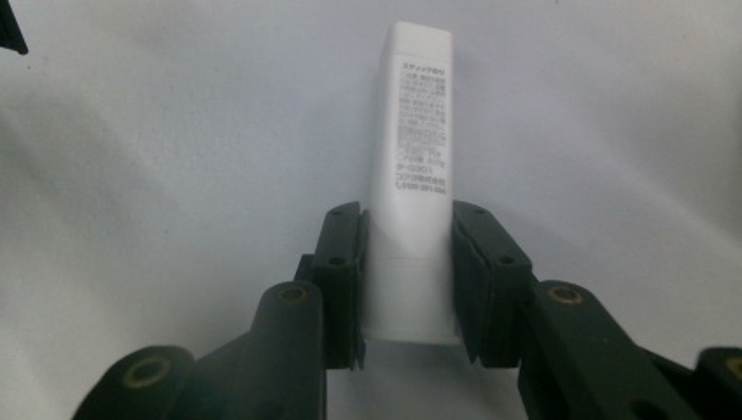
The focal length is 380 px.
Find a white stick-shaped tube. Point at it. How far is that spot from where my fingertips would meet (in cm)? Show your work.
Where the fingertips would meet: at (400, 231), depth ≈ 11.2 cm
White stick-shaped tube: at (408, 289), depth ≈ 7.8 cm
Ahead = object depth - fingertip depth = 7.8 - 11.2 = -3.4 cm
Right of the fingertips ≈ -0.1 cm
Down from the fingertips ≈ 1.0 cm
Straight-line distance = √(ahead² + right² + down²) = √((-3.4)² + (-0.1)² + 1.0²) = 3.5 cm
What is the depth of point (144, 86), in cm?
13.8
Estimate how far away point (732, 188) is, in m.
0.111
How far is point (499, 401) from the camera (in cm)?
9.9
